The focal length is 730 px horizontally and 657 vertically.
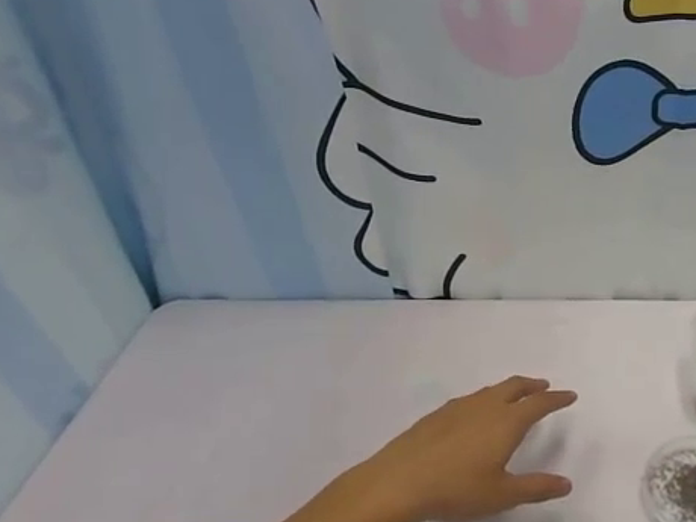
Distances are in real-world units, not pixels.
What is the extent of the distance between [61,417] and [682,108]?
58.6 cm

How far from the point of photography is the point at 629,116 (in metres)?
0.593

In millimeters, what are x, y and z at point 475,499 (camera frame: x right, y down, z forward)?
(75, 156, 442)

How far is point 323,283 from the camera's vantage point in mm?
757

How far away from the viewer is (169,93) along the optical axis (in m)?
0.647

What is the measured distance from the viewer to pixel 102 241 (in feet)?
2.507

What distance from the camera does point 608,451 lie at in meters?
0.567

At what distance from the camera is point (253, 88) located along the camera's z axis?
24.05 inches

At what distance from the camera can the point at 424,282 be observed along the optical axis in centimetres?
75.2

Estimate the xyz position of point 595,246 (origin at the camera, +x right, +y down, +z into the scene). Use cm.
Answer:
(23.2, -1.3, 67.4)

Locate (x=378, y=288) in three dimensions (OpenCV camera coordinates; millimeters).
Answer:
(31, 30, 759)

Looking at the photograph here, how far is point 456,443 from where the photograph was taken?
46.7 cm

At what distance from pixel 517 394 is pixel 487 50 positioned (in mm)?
297

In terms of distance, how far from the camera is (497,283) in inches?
28.80
